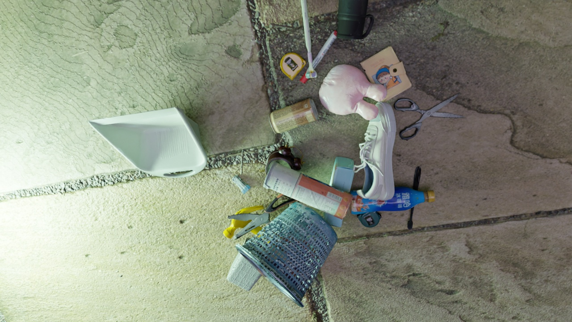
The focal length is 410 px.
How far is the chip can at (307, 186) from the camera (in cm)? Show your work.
Edges: (267, 172), (348, 209)
Real size parallel to the image plane ≈ 22.3 cm
Apparent size = sqrt((348 - 267)^2 + (209 - 172)^2) = 89 px
Distance = focal length * real size / apparent size = 410 * 22.3 / 89 = 102.7 cm
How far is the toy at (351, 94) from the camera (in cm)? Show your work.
Edges: (321, 84), (378, 110)
Real size parallel to the image plane ≈ 15.0 cm
Apparent size = sqrt((378 - 321)^2 + (110 - 84)^2) = 63 px
Distance = focal length * real size / apparent size = 410 * 15.0 / 63 = 97.6 cm
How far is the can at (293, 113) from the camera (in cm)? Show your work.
Edges: (270, 124), (316, 108)
Real size parallel to the image plane ≈ 12.2 cm
Apparent size = sqrt((316 - 270)^2 + (124 - 108)^2) = 49 px
Distance = focal length * real size / apparent size = 410 * 12.2 / 49 = 102.1 cm
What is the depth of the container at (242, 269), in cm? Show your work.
Edges: (232, 263), (255, 283)
Real size parallel to the image plane ≈ 9.0 cm
Apparent size = sqrt((255 - 232)^2 + (283 - 263)^2) = 30 px
Distance = focal length * real size / apparent size = 410 * 9.0 / 30 = 123.0 cm
